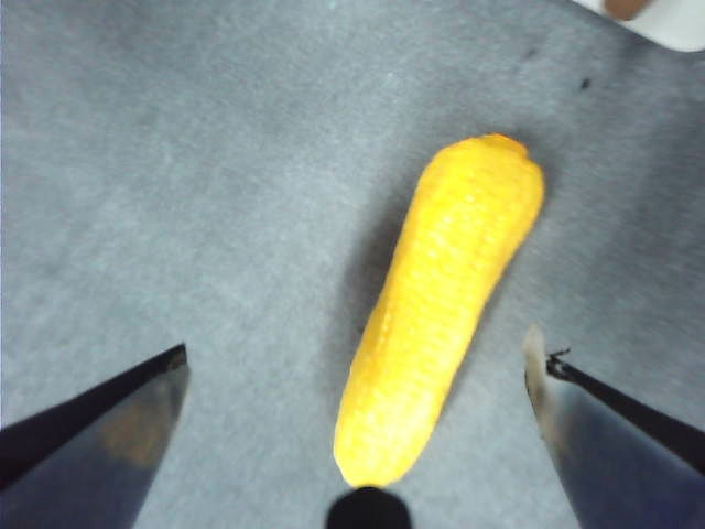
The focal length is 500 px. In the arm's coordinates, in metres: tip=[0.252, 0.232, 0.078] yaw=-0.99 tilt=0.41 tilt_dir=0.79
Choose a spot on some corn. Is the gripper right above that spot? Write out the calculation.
Corn: at (476, 204)
Going straight down, the gripper lands at: (370, 340)
Gap right in the picture: about 0.034 m
Gap up in the picture: about 0.047 m
Picture right, in the arm's axes = (cos(yaw), sin(yaw)) = (cos(-0.99), sin(-0.99)) = (0.549, -0.836)
Picture up, in the arm's axes = (-sin(yaw), cos(yaw)) = (0.836, 0.549)
Move = gap right * picture right + gap up * picture up = 0.034 * (0.549, -0.836) + 0.047 * (0.836, 0.549) = (0.058, -0.003) m
Goal = tip + move = (0.252, 0.232) + (0.058, -0.003) = (0.310, 0.229) m
Length of the move = sqrt(0.058^2 + (-0.003)^2) = 0.058 m
Lined up (within 0.02 m)? 0.058 >= 0.02, so no
